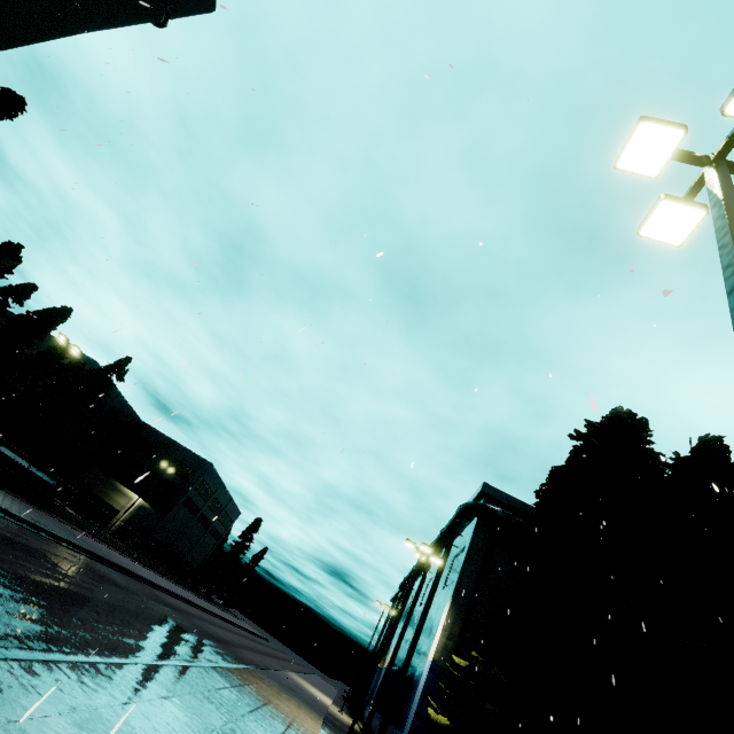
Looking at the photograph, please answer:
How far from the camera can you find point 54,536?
1970 cm

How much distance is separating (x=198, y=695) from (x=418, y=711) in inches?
525

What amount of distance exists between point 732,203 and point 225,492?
76318mm

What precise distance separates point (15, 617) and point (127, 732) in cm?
426

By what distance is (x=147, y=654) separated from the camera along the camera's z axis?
11891 millimetres

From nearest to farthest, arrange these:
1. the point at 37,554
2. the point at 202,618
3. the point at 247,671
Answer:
1. the point at 37,554
2. the point at 247,671
3. the point at 202,618

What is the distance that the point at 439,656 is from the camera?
19641mm

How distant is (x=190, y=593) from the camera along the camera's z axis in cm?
5031

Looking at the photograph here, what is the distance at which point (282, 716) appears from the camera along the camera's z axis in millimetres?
15234

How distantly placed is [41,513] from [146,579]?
9692 mm

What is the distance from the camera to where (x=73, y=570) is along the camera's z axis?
53.1ft

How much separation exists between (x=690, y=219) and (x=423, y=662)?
89.9ft

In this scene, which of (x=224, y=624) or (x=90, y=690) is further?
(x=224, y=624)

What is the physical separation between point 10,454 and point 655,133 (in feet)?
108

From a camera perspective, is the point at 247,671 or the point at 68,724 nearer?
the point at 68,724

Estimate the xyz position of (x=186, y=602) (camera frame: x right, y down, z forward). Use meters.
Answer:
(-17.69, 23.08, 35.94)

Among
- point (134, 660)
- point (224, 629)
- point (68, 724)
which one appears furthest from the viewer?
point (224, 629)

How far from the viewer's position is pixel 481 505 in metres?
24.2

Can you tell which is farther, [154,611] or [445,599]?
[445,599]

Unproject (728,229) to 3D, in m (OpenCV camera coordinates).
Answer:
(3.86, -1.46, 3.92)

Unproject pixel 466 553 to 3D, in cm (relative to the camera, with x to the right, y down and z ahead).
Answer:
(623, 1170, 2303)

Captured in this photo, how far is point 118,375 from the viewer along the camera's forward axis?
4016 centimetres

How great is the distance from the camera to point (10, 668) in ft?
17.8
